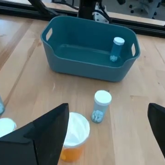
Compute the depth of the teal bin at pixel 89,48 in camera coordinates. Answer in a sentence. It's roughly 415mm from the lens.
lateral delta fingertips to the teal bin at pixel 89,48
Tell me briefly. About 24mm left.
